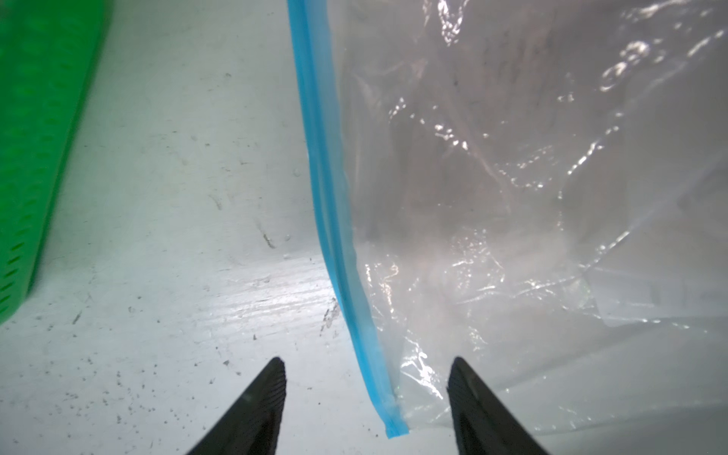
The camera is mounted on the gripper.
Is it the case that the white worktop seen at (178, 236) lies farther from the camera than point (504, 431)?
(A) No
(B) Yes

(B)

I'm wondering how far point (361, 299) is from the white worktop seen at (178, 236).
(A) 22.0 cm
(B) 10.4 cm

(B)

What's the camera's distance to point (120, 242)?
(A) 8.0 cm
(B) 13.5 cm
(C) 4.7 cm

(B)

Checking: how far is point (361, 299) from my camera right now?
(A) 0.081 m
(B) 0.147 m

(B)

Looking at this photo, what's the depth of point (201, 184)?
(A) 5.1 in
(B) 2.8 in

(A)

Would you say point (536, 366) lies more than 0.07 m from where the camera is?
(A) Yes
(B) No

(A)

